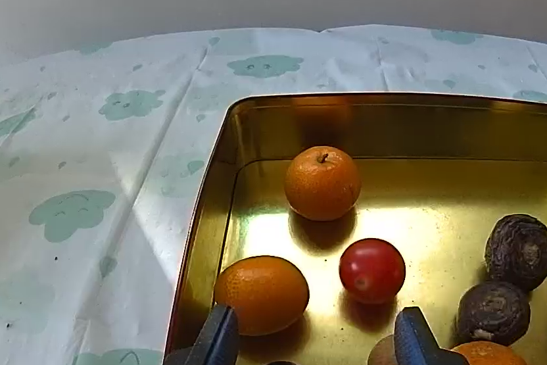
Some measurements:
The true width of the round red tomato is 2.9 cm.
